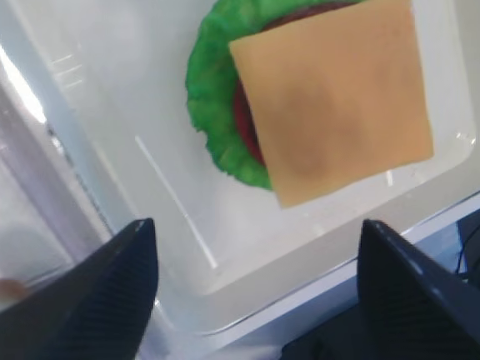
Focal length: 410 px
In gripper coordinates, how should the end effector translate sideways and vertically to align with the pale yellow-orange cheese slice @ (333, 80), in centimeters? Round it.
Shift 3 centimeters right and 3 centimeters up.
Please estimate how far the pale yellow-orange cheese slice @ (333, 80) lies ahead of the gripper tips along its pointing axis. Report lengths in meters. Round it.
0.08 meters along the approach axis.
